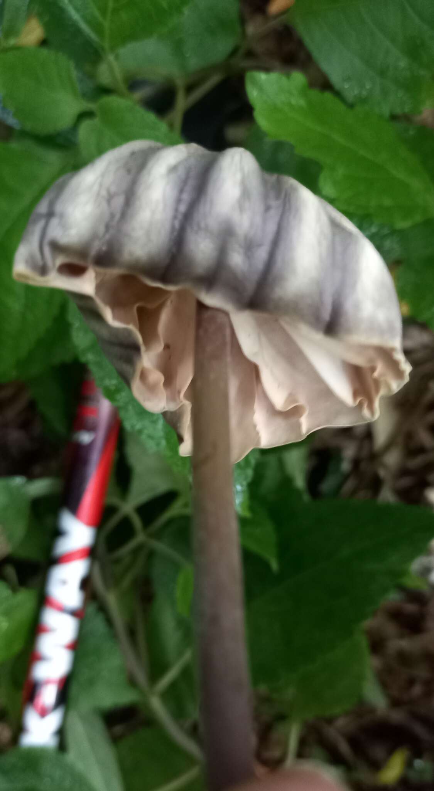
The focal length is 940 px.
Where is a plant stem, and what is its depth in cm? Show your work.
Location: (139, 668)
Edges: (93, 562), (198, 760)
Apparent span = sqrt((198 - 93)^2 + (760 - 562)^2) = 224 px
True span: about 8.8 cm
Depth = focal length * true span / apparent span = 940 * 8.8 / 224 = 36.9 cm
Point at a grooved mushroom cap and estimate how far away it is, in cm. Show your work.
Location: (232, 267)
Edges: (46, 194), (403, 381)
Apparent span = sqrt((403 - 46)^2 + (381 - 194)^2) = 403 px
True span: about 8.7 cm
Depth = focal length * true span / apparent span = 940 * 8.7 / 403 = 20.3 cm
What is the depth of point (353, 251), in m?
0.203
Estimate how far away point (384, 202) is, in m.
0.265
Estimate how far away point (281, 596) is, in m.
0.341
